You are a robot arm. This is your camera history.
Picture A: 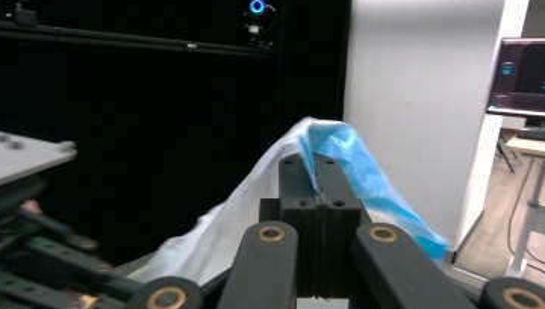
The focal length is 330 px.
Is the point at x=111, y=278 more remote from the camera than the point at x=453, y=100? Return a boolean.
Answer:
False
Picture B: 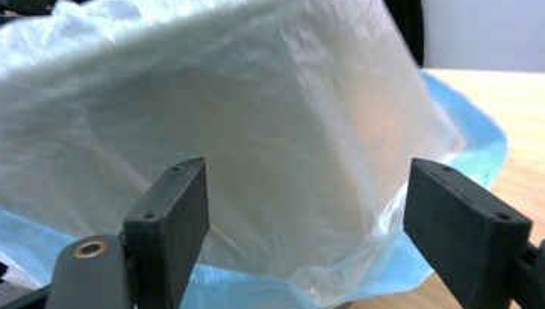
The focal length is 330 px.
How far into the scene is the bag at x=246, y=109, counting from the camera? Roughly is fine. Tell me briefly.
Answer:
Depth: 13 cm.
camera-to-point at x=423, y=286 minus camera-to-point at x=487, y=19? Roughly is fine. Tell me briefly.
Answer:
Roughly -134 cm.
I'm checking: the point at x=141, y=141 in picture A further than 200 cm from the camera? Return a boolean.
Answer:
False
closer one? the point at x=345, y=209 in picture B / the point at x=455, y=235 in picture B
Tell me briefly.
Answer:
The point at x=455, y=235 in picture B.
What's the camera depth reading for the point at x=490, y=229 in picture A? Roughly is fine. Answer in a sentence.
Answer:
Its depth is about 211 cm.
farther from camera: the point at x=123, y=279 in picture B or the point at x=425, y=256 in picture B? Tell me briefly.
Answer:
Looks like the point at x=425, y=256 in picture B.
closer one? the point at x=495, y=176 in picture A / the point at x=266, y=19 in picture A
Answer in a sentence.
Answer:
The point at x=266, y=19 in picture A is closest.
